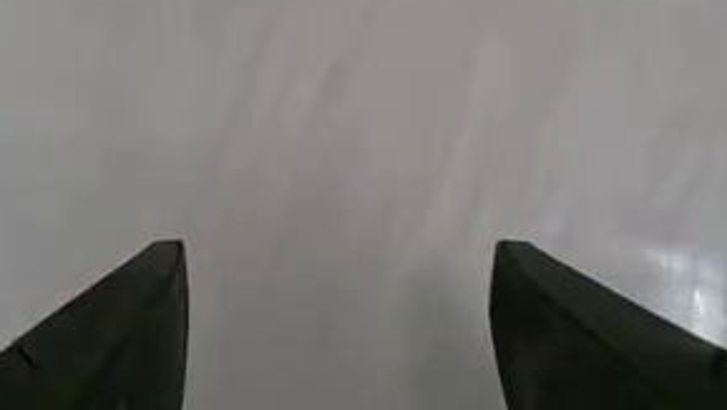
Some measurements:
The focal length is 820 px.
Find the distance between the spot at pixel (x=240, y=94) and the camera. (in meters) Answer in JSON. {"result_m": 0.157}
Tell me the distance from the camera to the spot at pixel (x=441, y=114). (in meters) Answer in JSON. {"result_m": 0.153}
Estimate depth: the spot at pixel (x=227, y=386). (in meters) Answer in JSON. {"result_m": 0.146}
